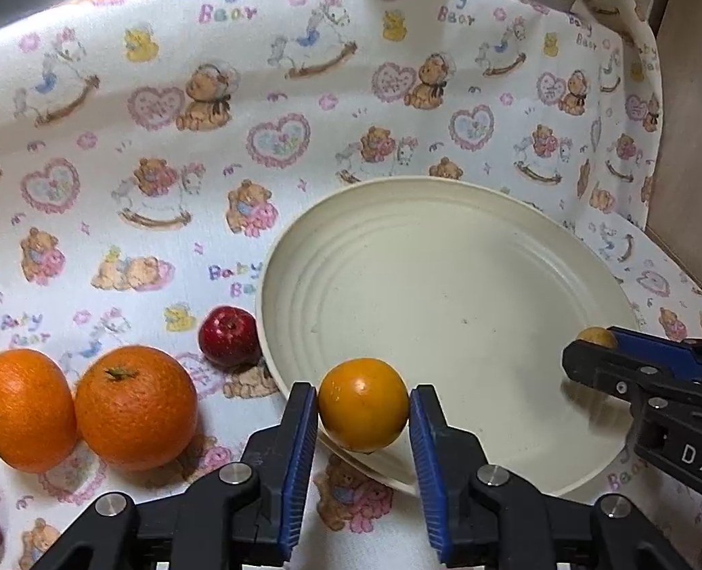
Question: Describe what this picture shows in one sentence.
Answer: A black and blue gripper holds a round orange fruit at the edge of a cream plate on a bear-print cloth, with other fruit to the left and a second gripper holding a small tan object on the right.

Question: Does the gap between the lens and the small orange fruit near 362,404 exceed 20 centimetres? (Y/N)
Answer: N

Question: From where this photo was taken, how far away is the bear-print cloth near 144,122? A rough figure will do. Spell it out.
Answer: eighteen centimetres

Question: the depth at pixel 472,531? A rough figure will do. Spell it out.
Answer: six centimetres

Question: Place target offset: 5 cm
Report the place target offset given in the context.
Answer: 5 cm

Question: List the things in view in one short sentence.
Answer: There are orange fruits, a small red fruit, a small tan round object, a cream plate, a bear-print cloth and black and blue grippers.

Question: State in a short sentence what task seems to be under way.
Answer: Robot grippers seem to be moving round fruit onto or off a plate.

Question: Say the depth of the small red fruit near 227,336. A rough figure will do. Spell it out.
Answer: seventeen centimetres

